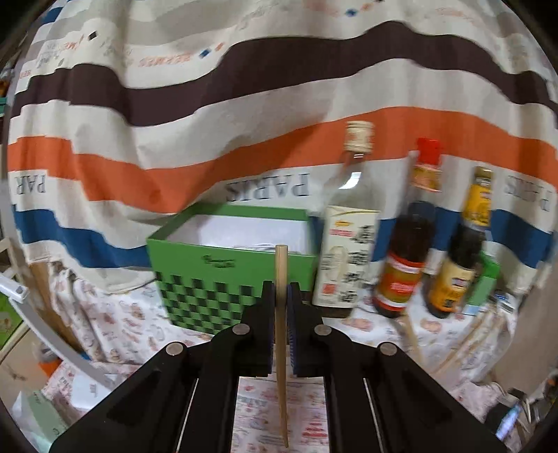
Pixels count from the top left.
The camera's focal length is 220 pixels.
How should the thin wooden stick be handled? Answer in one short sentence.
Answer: Grip it gently and avoid bending it, as it could snap.
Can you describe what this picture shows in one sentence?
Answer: A black gripper is around a thin wooden stick over a table with a patterned cover, with a green checked box, a clear bottle and two dark bottles in front of a striped cloth.
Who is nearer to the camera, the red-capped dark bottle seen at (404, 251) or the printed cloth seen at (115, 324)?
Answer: The red-capped dark bottle
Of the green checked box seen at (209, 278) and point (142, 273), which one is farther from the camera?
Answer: Point (142, 273)
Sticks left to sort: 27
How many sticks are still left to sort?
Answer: 27 sticks
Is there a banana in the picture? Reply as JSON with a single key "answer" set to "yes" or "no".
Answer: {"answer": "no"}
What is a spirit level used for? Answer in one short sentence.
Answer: It shows whether a surface is level or upright.
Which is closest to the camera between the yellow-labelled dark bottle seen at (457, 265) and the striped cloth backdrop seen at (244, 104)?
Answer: The striped cloth backdrop
